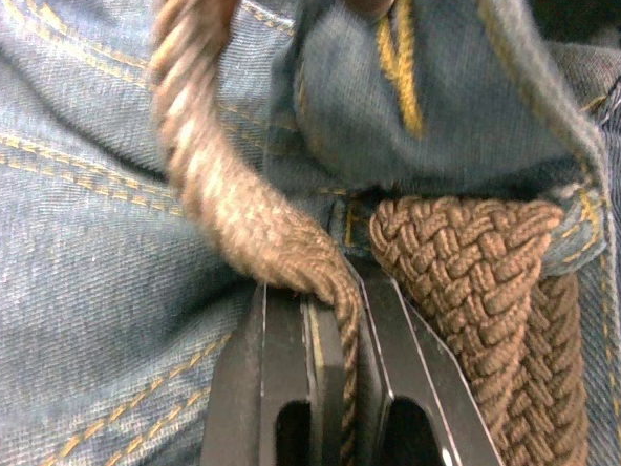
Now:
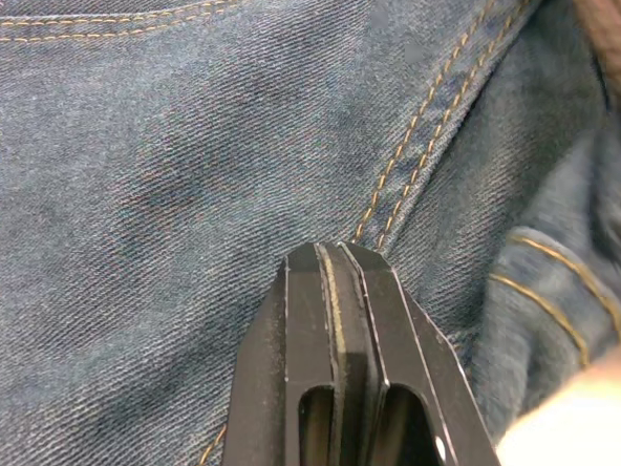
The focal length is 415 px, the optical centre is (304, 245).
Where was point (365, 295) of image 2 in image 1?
moved
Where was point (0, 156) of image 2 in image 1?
out of view
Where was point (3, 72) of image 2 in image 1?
out of view
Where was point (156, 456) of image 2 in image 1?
out of view
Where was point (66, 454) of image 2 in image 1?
out of view
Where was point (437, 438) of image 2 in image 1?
on the gripper
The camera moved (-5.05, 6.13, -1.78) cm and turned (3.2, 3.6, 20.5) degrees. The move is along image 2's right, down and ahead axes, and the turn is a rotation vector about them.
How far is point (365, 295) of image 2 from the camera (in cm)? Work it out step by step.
In image 1: it moved, so can't triangulate
Estimated depth ≈ 6.8 cm
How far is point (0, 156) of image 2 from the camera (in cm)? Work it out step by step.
In image 1: out of view, so can't triangulate
Estimated depth ≈ 11.0 cm
